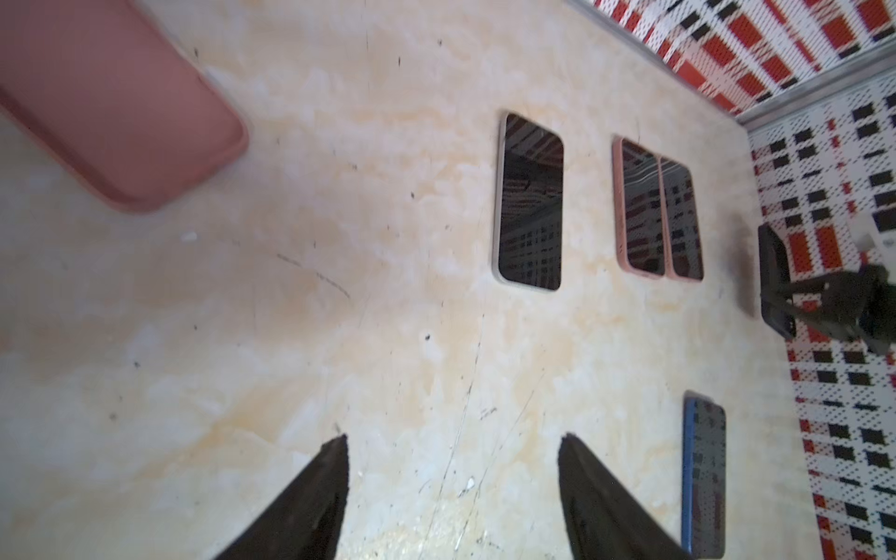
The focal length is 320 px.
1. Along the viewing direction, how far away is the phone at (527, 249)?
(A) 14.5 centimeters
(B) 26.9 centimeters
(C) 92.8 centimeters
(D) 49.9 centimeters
B
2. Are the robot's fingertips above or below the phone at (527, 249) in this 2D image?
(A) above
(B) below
B
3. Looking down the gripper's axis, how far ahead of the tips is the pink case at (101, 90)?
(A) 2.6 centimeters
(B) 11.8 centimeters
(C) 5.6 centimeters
B
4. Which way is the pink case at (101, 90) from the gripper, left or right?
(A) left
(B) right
A
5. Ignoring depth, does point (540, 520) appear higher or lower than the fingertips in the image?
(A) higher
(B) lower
B
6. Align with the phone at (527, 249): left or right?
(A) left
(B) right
B
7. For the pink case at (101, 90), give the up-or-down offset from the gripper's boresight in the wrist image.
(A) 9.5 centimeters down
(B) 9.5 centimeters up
B
